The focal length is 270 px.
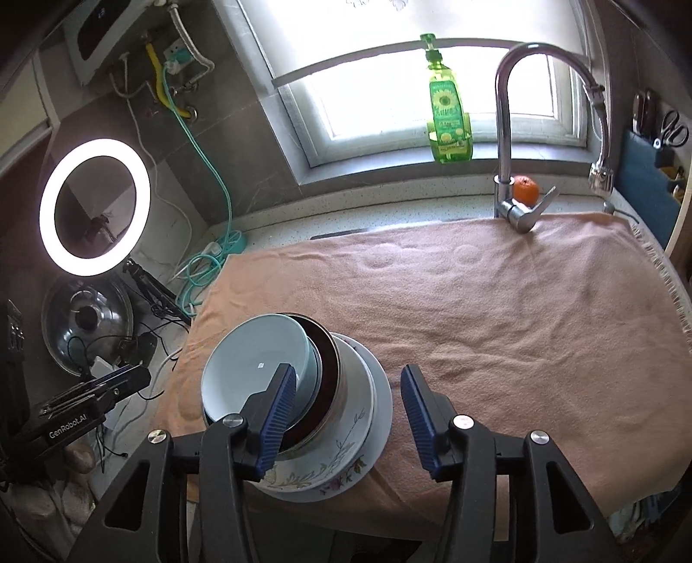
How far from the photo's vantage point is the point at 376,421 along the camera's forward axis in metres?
0.238

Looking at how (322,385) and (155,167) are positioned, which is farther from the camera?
(155,167)

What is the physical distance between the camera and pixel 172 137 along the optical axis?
502 millimetres

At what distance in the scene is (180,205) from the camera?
639 millimetres

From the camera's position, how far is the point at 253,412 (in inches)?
3.35

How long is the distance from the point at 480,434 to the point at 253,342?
214 millimetres

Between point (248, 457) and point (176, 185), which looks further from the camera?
point (176, 185)

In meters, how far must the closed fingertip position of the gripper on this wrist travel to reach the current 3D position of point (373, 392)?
0.124

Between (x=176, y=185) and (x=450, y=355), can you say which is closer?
(x=450, y=355)

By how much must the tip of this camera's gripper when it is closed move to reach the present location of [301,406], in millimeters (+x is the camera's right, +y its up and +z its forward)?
(-35, -39, 53)

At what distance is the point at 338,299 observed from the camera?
1.281ft

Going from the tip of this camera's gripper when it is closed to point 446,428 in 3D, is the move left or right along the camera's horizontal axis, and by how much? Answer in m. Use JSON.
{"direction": "right", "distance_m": 0.030}

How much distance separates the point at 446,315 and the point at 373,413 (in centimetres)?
15.5

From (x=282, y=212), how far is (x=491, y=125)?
601mm

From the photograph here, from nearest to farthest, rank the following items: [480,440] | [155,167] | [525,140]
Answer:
[480,440] → [525,140] → [155,167]

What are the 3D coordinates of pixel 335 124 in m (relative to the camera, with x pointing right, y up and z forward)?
(-0.032, 0.466, 0.595)

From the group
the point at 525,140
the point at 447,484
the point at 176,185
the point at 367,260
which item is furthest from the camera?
the point at 176,185

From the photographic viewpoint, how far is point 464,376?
10.47 inches

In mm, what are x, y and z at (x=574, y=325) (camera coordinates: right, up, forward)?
(283, -30, 244)

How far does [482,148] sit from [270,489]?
725mm

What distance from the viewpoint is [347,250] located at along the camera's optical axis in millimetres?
462

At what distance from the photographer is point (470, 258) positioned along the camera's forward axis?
0.367 m

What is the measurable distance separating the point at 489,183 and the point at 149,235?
0.842 metres

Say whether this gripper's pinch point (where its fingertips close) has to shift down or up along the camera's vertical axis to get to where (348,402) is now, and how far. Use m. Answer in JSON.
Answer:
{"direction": "down", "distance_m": 0.066}

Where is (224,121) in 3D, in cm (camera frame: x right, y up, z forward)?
(-29.1, 42.3, 47.7)

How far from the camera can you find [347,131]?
1.990 feet

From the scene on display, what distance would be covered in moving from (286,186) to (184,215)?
13.21 inches
